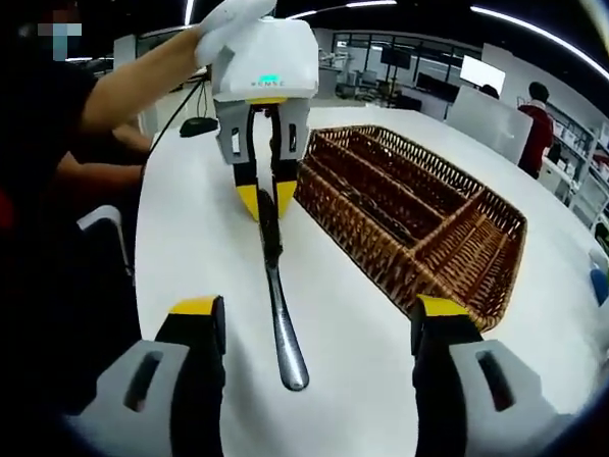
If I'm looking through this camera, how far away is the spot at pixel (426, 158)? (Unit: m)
0.331 metres.
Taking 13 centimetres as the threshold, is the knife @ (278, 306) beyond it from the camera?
Yes.
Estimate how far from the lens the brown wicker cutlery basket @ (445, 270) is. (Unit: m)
0.195 metres.
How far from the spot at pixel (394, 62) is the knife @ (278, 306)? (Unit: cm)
402.4 centimetres.
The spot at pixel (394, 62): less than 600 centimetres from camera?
Yes.
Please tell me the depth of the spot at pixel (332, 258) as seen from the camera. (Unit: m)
0.210 metres.
